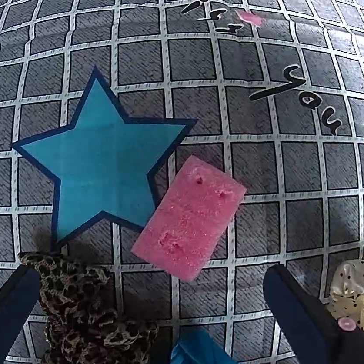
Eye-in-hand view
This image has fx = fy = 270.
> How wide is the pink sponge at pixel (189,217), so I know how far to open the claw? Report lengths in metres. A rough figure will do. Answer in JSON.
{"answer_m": 0.04}
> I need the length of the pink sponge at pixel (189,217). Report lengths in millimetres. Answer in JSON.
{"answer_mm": 70}
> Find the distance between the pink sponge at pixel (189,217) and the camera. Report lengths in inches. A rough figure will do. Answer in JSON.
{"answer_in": 6}
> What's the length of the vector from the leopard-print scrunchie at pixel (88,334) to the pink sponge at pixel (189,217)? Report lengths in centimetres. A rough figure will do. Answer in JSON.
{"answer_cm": 9}
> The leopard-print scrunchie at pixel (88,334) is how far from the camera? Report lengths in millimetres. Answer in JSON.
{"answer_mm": 137}
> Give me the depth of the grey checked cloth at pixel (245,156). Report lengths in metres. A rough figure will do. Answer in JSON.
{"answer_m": 0.18}
